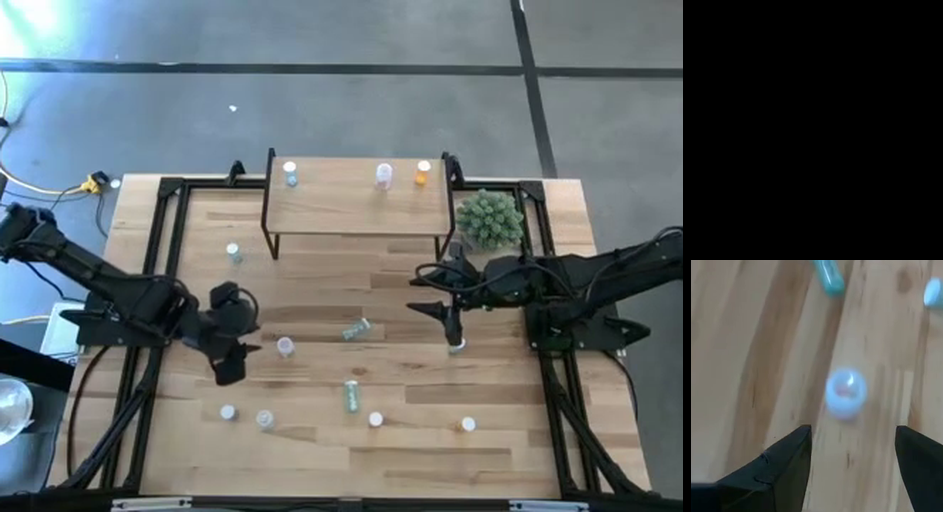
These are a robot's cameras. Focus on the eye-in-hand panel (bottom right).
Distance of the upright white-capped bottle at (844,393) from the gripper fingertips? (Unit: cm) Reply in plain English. Right now, the upright white-capped bottle at (844,393) is 7.8 centimeters from the gripper tips.
